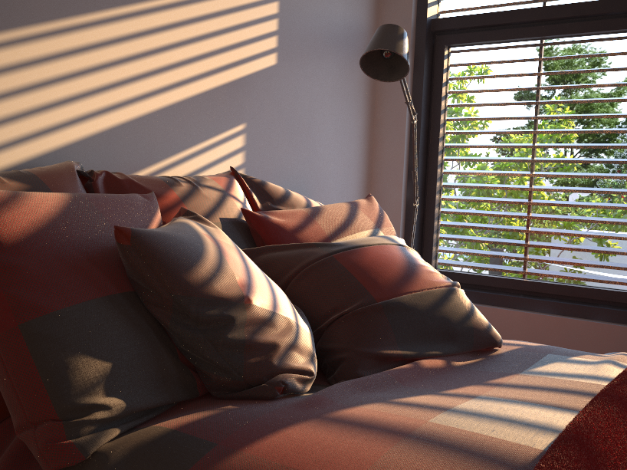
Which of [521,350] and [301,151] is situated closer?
[521,350]

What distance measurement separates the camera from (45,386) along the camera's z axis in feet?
4.06

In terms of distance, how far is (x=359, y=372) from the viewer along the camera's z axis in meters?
1.70

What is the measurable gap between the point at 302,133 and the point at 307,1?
1.92ft

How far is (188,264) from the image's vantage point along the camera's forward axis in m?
1.46

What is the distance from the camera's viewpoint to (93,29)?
2140 mm

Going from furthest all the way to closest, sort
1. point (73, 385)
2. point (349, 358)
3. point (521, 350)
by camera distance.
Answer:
point (521, 350), point (349, 358), point (73, 385)

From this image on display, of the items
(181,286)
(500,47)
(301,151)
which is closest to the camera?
(181,286)

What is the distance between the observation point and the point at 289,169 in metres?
3.07

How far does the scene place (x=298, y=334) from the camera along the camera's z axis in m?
1.61

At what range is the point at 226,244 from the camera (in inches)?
68.8

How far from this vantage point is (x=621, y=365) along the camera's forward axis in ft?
6.02

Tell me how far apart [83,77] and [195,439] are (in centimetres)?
134

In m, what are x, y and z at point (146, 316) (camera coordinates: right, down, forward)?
(-0.36, 0.18, 1.46)

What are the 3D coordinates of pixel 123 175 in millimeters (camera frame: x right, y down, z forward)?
(-561, -177, 1995)

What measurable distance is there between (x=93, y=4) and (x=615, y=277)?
253 centimetres

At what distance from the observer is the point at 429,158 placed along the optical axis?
144 inches

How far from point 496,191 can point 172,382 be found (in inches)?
97.1

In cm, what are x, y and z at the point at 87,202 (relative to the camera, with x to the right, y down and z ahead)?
(-53, -8, 157)

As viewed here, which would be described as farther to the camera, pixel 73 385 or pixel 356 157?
pixel 356 157

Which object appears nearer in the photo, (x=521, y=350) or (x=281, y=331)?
(x=281, y=331)

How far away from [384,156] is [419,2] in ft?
2.65

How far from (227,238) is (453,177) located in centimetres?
207
